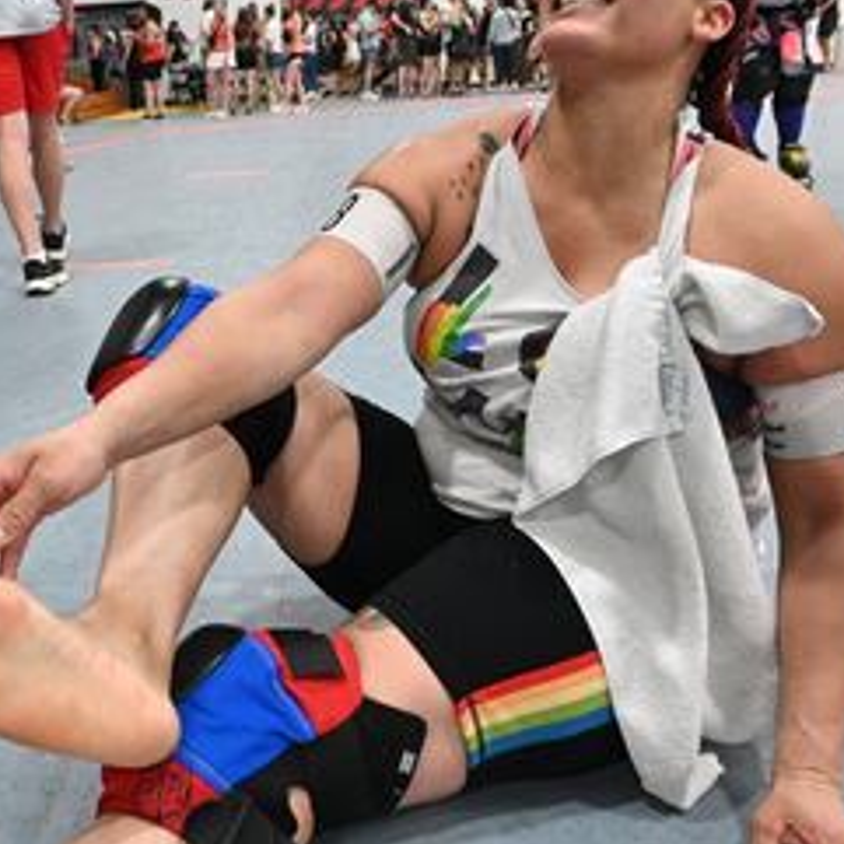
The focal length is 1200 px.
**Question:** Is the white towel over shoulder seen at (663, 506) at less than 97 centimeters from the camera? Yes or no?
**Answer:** no

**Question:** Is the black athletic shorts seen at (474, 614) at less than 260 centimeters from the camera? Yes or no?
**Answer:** yes

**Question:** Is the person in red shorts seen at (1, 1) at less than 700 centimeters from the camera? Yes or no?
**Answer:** yes

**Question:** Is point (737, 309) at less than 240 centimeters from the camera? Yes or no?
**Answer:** yes

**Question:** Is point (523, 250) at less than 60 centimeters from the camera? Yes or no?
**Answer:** no

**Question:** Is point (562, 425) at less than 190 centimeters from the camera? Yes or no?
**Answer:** yes

